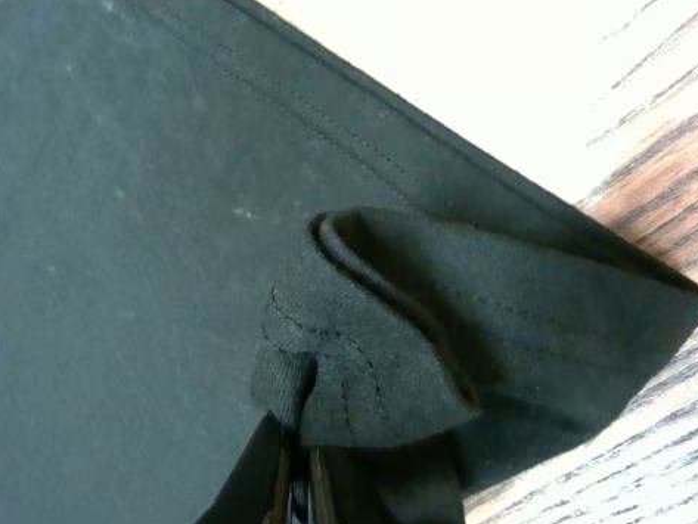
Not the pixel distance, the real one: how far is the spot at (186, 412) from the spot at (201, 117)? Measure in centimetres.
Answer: Approximately 11.5 centimetres
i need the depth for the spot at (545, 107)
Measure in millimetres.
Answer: Approximately 121 millimetres
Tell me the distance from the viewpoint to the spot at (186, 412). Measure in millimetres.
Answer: Approximately 187 millimetres
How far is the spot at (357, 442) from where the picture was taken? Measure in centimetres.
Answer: Approximately 10.0 centimetres
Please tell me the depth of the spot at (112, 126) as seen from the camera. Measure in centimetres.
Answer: Approximately 17.8 centimetres
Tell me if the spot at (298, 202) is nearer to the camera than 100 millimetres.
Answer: No
